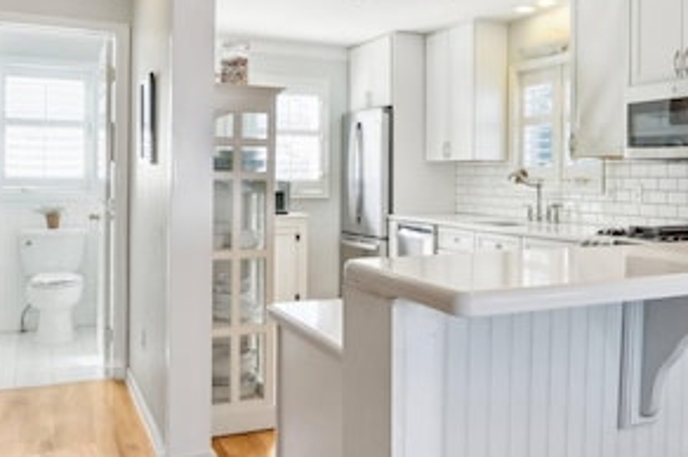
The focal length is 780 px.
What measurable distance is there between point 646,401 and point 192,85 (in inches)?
86.6

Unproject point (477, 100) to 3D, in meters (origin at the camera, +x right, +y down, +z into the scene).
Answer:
(0.96, -0.92, 5.45)

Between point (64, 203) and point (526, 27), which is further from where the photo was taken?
point (64, 203)

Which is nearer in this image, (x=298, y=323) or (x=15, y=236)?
(x=298, y=323)

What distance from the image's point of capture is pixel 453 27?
566 centimetres

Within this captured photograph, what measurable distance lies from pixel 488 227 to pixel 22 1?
9.64 ft

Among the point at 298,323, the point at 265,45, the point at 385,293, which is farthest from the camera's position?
the point at 265,45

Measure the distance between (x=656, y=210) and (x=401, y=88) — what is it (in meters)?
2.44

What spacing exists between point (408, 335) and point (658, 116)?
289 cm

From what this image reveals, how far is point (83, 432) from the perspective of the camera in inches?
154

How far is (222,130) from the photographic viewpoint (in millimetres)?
3809

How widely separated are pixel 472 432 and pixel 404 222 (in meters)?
4.54

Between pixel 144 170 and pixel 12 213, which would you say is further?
pixel 12 213

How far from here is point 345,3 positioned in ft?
16.7

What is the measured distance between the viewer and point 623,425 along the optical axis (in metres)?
1.40

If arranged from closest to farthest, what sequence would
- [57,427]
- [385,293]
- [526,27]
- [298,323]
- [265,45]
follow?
[385,293] < [298,323] < [57,427] < [526,27] < [265,45]

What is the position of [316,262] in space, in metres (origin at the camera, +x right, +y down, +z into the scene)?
(-0.20, 0.28, 6.80)

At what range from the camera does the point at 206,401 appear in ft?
10.6

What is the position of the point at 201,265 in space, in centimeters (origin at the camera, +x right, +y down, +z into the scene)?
(-54, 13, 316)

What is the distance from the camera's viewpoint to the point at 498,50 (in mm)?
5473

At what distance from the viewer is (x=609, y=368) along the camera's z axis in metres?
1.38

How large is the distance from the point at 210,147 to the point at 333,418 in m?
1.75

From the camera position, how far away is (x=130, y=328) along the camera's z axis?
4705 mm
